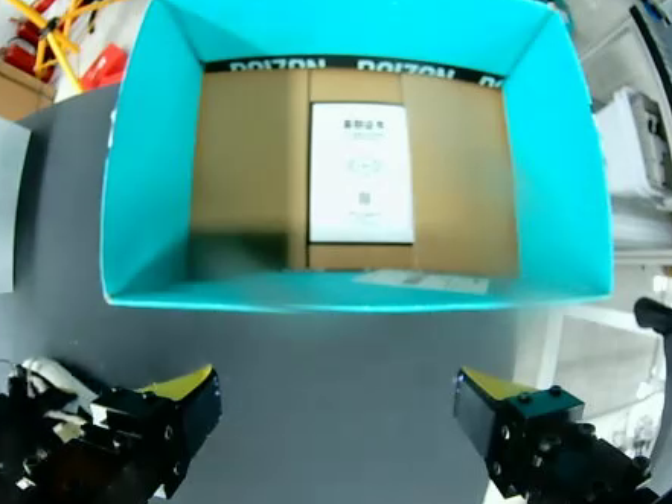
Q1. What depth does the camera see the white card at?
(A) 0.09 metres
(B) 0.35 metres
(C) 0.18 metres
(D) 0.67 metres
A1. (B) 0.35 metres

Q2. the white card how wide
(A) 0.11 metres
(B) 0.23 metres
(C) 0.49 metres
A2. (A) 0.11 metres

